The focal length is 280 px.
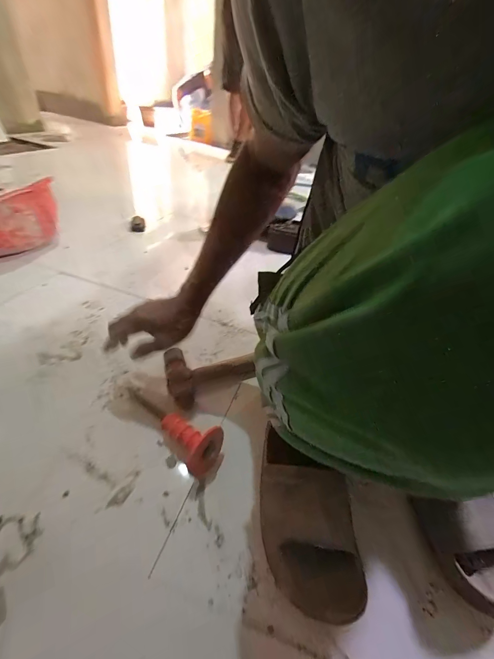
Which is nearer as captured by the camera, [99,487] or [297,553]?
[297,553]

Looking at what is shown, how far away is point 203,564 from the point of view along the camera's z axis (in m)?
0.352

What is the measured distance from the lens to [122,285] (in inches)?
31.50

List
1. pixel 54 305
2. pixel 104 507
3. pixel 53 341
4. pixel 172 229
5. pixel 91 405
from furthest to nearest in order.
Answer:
pixel 172 229
pixel 54 305
pixel 53 341
pixel 91 405
pixel 104 507

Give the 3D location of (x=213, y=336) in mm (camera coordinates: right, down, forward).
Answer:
(-79, 16, 672)

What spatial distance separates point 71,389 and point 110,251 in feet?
2.068

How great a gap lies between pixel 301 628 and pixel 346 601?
0.060 m

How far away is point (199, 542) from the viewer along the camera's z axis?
1.213ft

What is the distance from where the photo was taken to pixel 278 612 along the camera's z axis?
329 millimetres

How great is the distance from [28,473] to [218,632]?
32.9 cm

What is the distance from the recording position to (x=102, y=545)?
35.9 centimetres

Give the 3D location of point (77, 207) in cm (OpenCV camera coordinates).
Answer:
(-56.4, -40.7, 95.0)

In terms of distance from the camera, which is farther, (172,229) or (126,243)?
(172,229)

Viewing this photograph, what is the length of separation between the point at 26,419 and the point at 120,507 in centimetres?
23.2

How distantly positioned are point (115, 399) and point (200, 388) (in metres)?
0.154

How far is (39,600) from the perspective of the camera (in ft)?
1.048

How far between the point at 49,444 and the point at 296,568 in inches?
15.76

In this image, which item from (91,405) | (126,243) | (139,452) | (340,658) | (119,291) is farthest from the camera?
(126,243)

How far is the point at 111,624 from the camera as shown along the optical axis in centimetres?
30.7

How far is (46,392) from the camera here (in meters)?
0.514

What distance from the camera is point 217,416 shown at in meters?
0.505

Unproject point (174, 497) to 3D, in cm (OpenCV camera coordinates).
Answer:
(-10.4, 24.0, 40.6)
